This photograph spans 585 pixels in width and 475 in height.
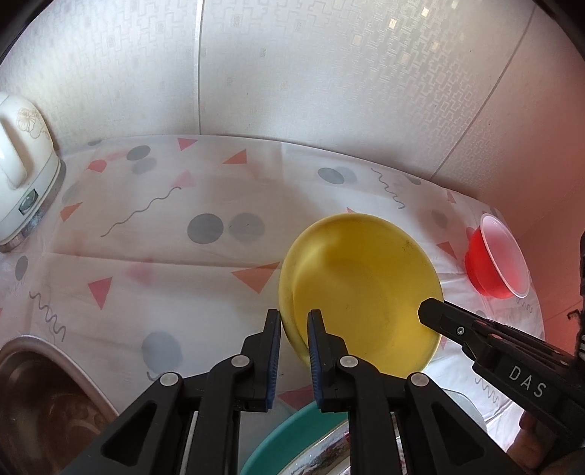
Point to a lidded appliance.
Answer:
(19, 162)

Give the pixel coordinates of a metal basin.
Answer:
(30, 385)

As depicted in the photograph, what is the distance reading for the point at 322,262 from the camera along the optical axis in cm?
16.0

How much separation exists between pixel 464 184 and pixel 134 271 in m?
0.545

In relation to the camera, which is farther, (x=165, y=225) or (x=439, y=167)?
(x=439, y=167)

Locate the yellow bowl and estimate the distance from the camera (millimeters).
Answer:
[362,290], 164 millimeters

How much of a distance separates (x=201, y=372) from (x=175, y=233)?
0.362ft

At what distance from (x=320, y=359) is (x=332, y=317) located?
0.251 ft

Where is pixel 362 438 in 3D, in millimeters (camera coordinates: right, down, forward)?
(18, 50, 40)

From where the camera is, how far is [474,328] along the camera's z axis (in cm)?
8.8

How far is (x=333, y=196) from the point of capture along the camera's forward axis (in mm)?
235

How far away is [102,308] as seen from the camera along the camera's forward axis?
0.415ft

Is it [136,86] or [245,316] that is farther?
[136,86]

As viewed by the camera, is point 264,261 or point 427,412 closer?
point 427,412

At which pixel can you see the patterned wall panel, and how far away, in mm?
(294, 68), 207 mm

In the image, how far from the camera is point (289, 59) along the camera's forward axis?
19.7 cm

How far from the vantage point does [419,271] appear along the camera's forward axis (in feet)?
0.502

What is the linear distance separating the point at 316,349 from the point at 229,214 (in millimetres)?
145

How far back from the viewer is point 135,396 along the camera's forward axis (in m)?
0.101

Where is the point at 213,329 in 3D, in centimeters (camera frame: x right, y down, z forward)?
(-5.4, 6.1, 14.2)

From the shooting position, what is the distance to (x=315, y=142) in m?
0.297
